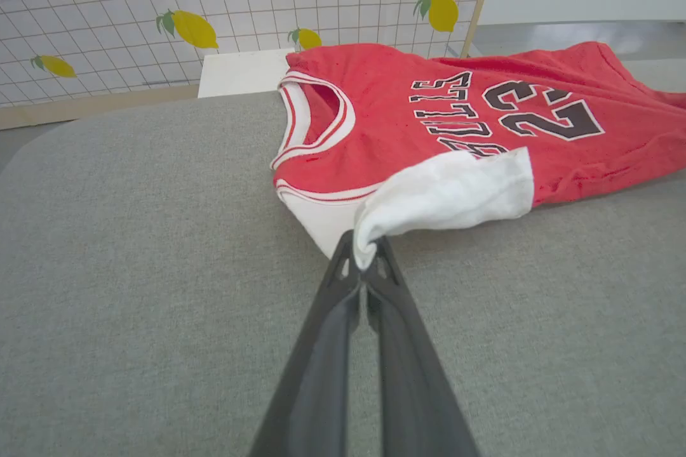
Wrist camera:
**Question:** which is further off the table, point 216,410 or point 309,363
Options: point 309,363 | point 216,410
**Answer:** point 309,363

